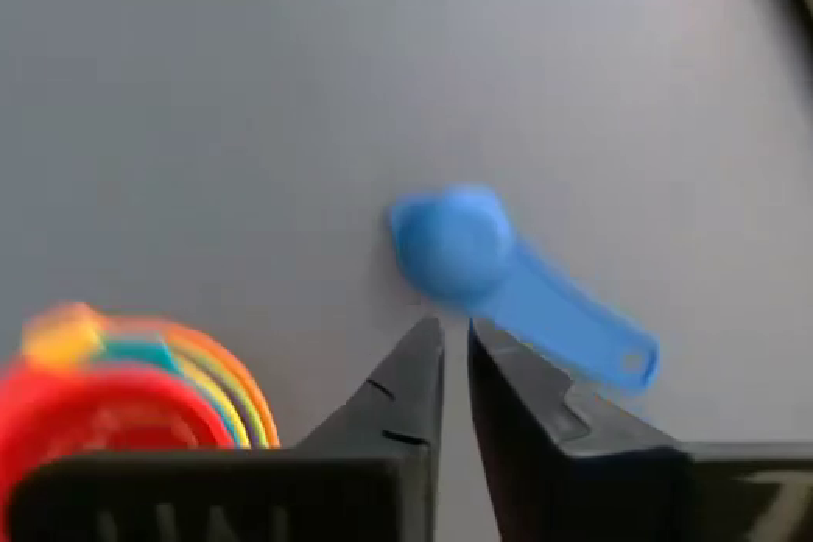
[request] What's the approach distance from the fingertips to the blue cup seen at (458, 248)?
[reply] 4.3 inches
